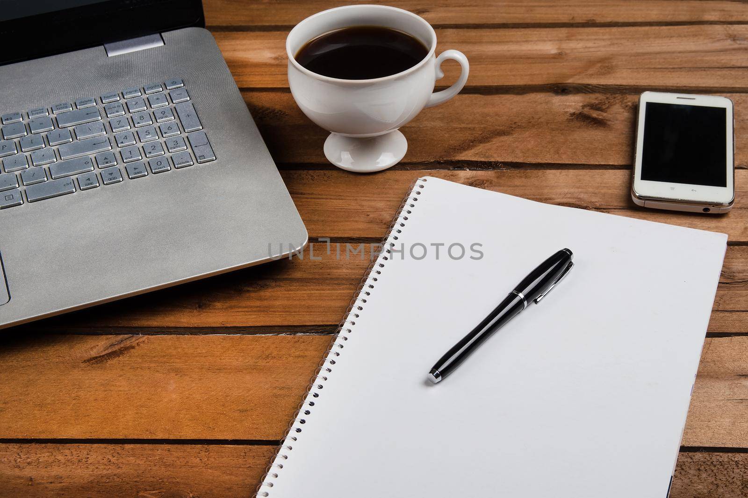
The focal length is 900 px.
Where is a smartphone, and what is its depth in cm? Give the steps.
Position in the image: (684, 153)
Opposite edges: (679, 93), (688, 210)
Size in the image = √((688 - 679)² + (210 - 93)²) = 117 px
Real size ≈ 7.6 cm
Distance = focal length · real size / size in the image = 900 · 7.6 / 117 = 58.5 cm
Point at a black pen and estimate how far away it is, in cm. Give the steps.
Position in the image: (507, 310)
Opposite edges: (428, 379), (572, 253)
Size in the image = √((572 - 428)² + (379 - 253)²) = 191 px
Real size ≈ 10.7 cm
Distance = focal length · real size / size in the image = 900 · 10.7 / 191 = 50.4 cm
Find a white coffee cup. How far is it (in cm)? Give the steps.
Position in the image: (368, 99)
Opposite edges: (340, 167), (399, 10)
Size in the image = √((399 - 340)² + (167 - 10)²) = 168 px
Real size ≈ 10.3 cm
Distance = focal length · real size / size in the image = 900 · 10.3 / 168 = 55.2 cm
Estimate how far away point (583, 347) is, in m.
0.49
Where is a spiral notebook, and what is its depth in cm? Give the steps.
Position in the image: (527, 375)
Opposite edges: (284, 439), (714, 289)
Size in the image = √((714 - 284)² + (439 - 289)²) = 455 px
Real size ≈ 24.5 cm
Distance = focal length · real size / size in the image = 900 · 24.5 / 455 = 48.5 cm
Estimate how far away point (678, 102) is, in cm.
62.2
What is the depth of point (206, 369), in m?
0.50
